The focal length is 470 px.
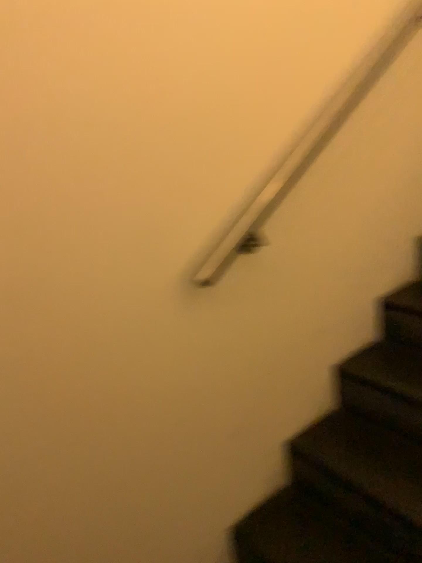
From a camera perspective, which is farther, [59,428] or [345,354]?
[345,354]

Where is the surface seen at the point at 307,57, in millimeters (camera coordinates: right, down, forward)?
(278, -620, 1329)

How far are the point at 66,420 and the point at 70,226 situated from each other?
44 cm

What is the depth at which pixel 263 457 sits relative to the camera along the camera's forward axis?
152cm

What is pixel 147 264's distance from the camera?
1.12 m

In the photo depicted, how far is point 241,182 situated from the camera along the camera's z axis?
4.14ft

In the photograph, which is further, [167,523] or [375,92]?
[375,92]

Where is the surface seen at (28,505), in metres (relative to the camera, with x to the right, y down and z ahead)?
(-0.40, 0.51, 1.03)

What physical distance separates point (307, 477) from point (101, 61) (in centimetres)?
132

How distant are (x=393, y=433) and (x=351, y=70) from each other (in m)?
1.13

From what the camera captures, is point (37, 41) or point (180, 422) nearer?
point (37, 41)

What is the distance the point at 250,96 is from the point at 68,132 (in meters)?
0.52

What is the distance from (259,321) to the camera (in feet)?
4.58

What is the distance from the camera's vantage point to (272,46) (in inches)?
48.9

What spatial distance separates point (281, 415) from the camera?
60.8 inches

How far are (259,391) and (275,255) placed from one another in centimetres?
43

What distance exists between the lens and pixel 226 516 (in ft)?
4.82

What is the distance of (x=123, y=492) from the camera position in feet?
3.91

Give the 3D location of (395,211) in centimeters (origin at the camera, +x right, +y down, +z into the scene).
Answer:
(71, -25, 179)

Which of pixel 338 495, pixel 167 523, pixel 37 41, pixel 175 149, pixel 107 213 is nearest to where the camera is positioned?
pixel 37 41

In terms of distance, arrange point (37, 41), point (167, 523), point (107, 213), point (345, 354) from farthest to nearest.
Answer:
point (345, 354) → point (167, 523) → point (107, 213) → point (37, 41)

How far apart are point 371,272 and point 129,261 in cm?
103

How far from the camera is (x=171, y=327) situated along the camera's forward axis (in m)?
1.20
